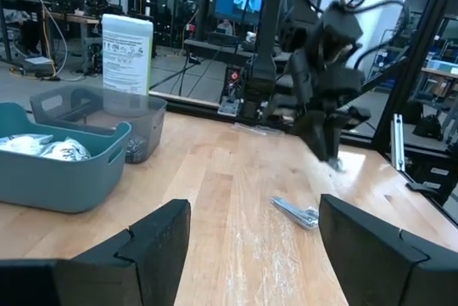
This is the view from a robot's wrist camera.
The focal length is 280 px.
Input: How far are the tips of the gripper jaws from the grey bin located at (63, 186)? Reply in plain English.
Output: The grey bin located at (63, 186) lies roughly 268 millimetres from the fingertips.
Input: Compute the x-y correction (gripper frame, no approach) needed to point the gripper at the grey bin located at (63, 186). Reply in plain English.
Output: To line the gripper up with the grey bin located at (63, 186) in its own frame, it should move 191 millimetres left and 77 millimetres down.
